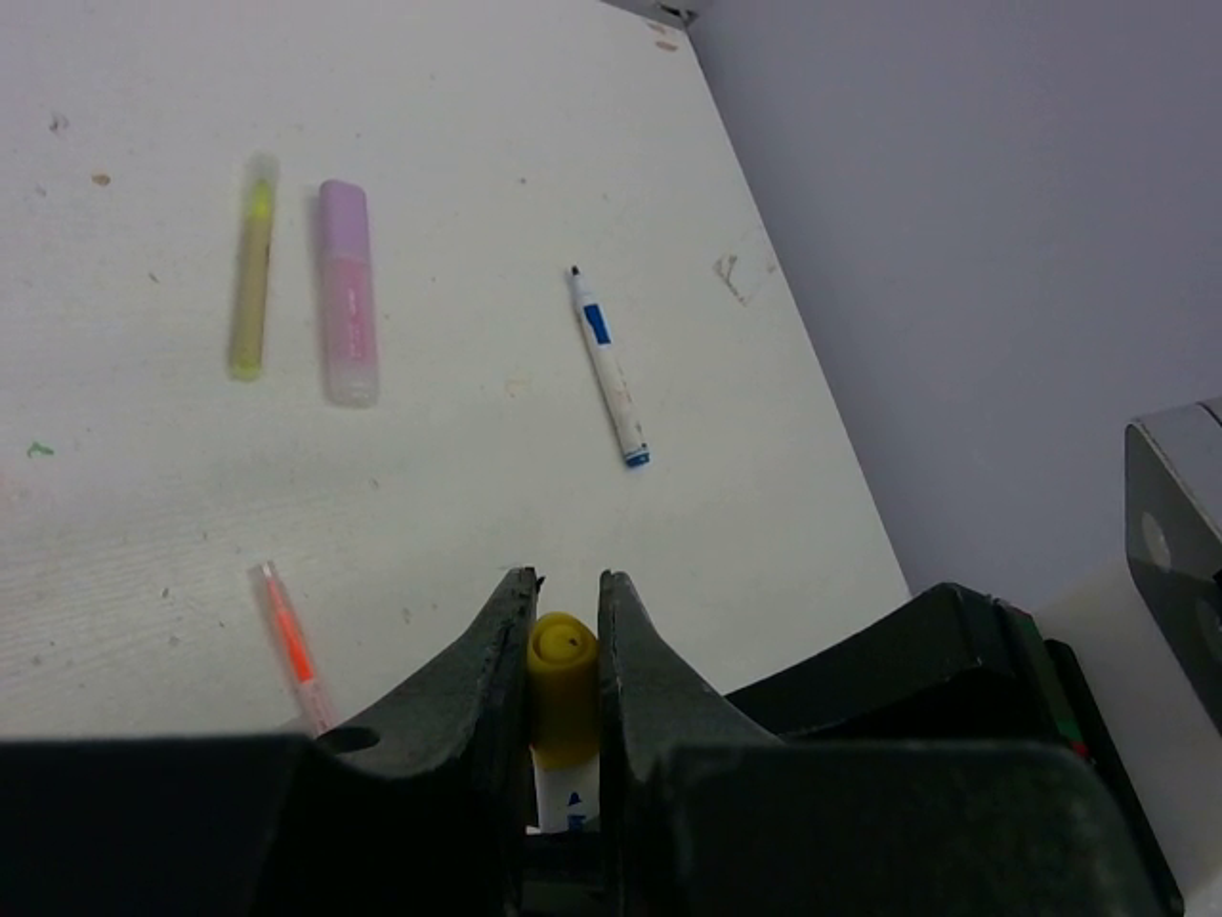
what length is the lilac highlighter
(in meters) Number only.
0.12

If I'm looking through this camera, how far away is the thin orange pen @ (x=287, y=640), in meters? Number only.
0.31

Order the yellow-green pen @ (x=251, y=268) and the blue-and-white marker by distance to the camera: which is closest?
yellow-green pen

